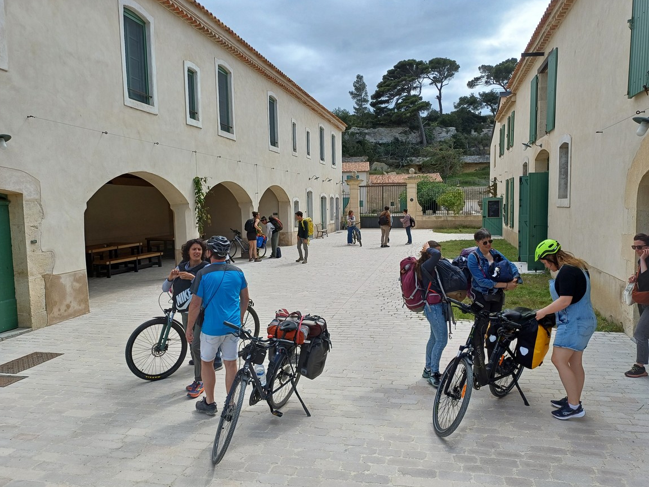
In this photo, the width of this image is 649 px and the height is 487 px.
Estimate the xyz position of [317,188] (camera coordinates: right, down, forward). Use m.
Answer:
(-0.39, -2.96, 25.26)

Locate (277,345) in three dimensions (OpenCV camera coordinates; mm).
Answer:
(-418, 908, 4125)

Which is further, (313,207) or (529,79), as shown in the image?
(313,207)

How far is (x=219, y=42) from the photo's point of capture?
1393 cm

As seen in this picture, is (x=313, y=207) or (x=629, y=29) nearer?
(x=629, y=29)

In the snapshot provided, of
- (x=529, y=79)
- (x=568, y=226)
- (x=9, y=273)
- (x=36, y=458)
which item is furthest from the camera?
(x=529, y=79)

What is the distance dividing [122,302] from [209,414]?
6.12 metres

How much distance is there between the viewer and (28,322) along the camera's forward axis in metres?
7.59

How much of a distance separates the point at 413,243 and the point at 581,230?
1249 cm

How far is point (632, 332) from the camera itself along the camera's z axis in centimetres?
635

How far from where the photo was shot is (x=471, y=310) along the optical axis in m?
4.33

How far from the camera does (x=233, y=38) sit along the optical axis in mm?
14432

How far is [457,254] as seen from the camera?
14962 mm

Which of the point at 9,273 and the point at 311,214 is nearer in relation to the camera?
the point at 9,273

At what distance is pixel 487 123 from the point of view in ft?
241

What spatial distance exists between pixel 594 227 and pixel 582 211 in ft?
2.51

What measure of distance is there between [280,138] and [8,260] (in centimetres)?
1336

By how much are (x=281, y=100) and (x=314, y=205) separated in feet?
22.3

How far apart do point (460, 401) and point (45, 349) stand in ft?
19.1

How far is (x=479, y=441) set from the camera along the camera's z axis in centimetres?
385

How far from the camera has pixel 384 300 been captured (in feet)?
31.3

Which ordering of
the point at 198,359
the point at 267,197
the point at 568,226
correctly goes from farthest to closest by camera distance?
the point at 267,197 > the point at 568,226 > the point at 198,359

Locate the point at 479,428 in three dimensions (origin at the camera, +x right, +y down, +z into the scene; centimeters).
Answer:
(137, 163, 407)
